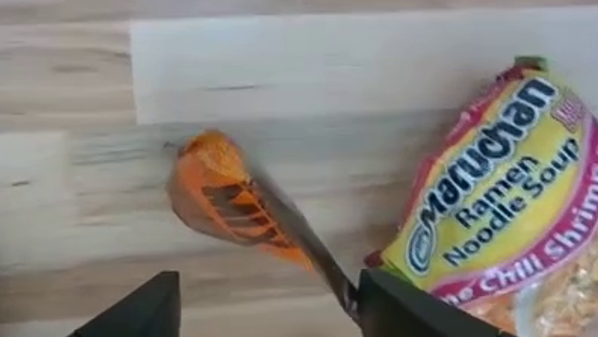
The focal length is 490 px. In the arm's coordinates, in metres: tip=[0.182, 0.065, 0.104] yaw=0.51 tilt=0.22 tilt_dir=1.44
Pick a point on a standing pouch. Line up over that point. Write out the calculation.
Standing pouch: at (227, 203)
Going straight down, the gripper lands at: (232, 222)
Offset right in the picture ≈ -0.002 m
Offset up in the picture ≈ 0.008 m
Picture right, in the arm's axes = (cos(yaw), sin(yaw)) = (cos(0.51), sin(0.51)) = (0.873, 0.488)
Picture up, in the arm's axes = (-sin(yaw), cos(yaw)) = (-0.488, 0.873)
Move = offset right · picture right + offset up · picture up = -0.002 · (0.873, 0.488) + 0.008 · (-0.488, 0.873) = (-0.006, 0.006) m
Goal = tip + move = (0.182, 0.065) + (-0.006, 0.006) = (0.176, 0.071) m
Distance to move = √((-0.006)² + 0.006²) = 0.008 m
Lined up to begin with (within 0.02 m)? 0.008 < 0.02, so yes
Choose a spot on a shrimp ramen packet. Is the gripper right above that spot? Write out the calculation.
Shrimp ramen packet: at (517, 203)
Going straight down, the gripper lands at: (232, 222)
Offset right in the picture ≈ 0.117 m
Offset up in the picture ≈ 0.006 m
Picture right, in the arm's axes = (cos(yaw), sin(yaw)) = (cos(0.51), sin(0.51)) = (0.873, 0.488)
Picture up, in the arm's axes = (-sin(yaw), cos(yaw)) = (-0.488, 0.873)
Move = offset right · picture right + offset up · picture up = 0.117 · (0.873, 0.488) + 0.006 · (-0.488, 0.873) = (0.099, 0.062) m
Goal = tip + move = (0.182, 0.065) + (0.099, 0.062) = (0.281, 0.127) m
Distance to move = √(0.099² + 0.062²) = 0.117 m
Lined up (within 0.02 m)? 0.117 ≥ 0.02, so no
